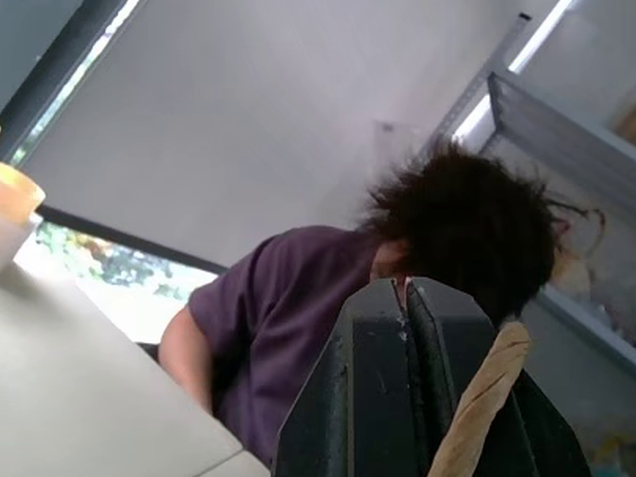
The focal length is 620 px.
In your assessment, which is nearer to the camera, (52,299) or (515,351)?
(515,351)

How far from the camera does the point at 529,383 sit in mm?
67

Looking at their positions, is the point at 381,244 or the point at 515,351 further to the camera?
the point at 381,244

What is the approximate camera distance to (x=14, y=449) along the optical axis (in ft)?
1.36

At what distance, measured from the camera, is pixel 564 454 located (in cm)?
6.0

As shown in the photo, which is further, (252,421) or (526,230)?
(252,421)

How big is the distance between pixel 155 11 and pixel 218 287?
0.43 meters

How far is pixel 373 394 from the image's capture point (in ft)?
0.21

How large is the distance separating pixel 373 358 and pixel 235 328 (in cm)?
90.7

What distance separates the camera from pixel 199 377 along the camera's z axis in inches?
35.76

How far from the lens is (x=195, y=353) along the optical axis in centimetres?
93.8

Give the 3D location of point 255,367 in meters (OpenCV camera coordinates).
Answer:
(-0.095, 0.199, 0.954)

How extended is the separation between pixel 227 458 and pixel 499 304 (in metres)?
0.35

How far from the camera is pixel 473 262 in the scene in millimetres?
705

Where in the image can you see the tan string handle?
(465, 432)

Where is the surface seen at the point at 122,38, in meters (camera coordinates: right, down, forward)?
(-0.294, -0.301, 0.950)

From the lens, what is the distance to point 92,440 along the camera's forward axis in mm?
484
